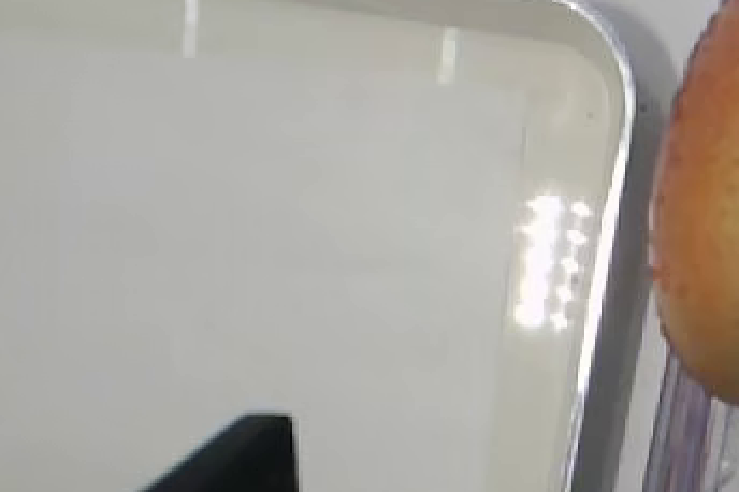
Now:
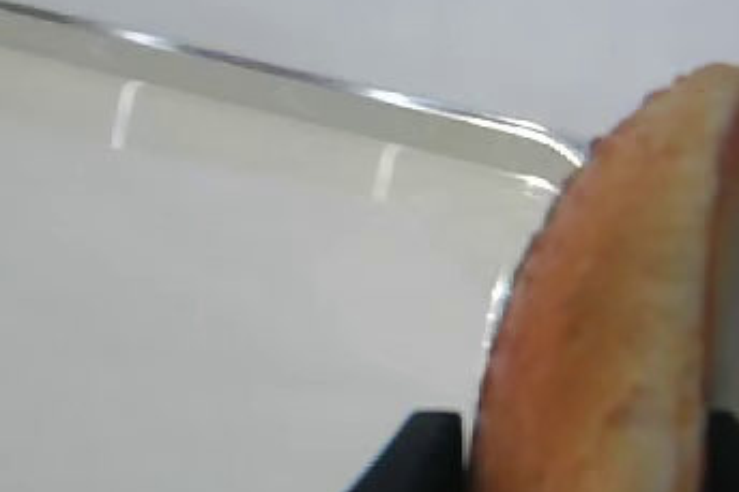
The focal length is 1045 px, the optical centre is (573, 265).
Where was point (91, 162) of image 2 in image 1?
[162, 68]
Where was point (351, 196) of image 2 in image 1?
[407, 80]
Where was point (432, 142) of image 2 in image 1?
[480, 20]
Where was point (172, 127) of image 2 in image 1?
[234, 28]
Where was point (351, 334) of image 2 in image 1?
[418, 211]
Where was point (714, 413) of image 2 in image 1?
on the gripper
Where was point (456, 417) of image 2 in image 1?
on the gripper
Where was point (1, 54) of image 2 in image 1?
out of view
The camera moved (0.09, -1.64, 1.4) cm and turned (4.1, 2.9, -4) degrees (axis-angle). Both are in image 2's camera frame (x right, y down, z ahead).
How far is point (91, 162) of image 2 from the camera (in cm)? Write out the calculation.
Match in image 1: (162, 68)
Lens distortion: small
Without the rotation = (162, 68) rotated by (-4.1, -2.9, 4) degrees = (117, 111)
Disparity in y = 111 - 162 = -51 px
Pixels from centre = 111 - 265 = -154 px
Depth = (focal length * move down - pixels from centre * move ahead) / disparity = (1045 * (-1.64) - (-154) * 1.4) / (-51) = (-1713.8 - (-215.6)) / (-51) = -1498.2 / (-51) = 29.4 cm
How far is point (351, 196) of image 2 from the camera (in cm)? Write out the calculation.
Match in image 1: (407, 80)
Lens distortion: small
Without the rotation = (407, 80) rotated by (-4.1, -2.9, 4) degrees = (365, 142)
Disparity in y = 142 - 196 = -54 px
Pixels from centre = 142 - 265 = -123 px
Depth = (focal length * move down - pixels from centre * move ahead) / disparity = (1045 * (-1.64) - (-123) * 1.4) / (-54) = (-1713.8 - (-172.2)) / (-54) = -1541.6 / (-54) = 28.5 cm
